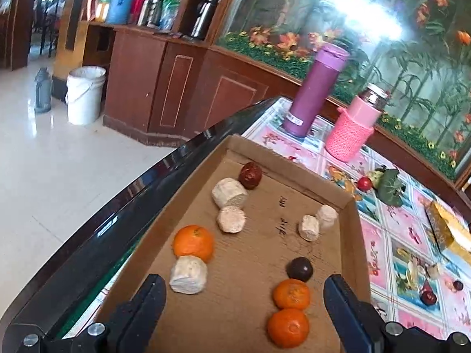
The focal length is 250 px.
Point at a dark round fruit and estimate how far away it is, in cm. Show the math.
Pixel: (299, 269)
Edges: (287, 264), (313, 272)
Size in the image = √((313 - 287)² + (272 - 264)²) = 27 px
True size ≈ 2.7 cm
Depth = focal length × true size / size in the image = 250 × 2.7 / 27 = 25.0 cm
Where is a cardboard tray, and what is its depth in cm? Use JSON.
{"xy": [209, 337], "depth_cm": 17.6}
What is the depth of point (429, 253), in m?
0.407
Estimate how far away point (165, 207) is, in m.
0.205
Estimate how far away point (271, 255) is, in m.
0.258
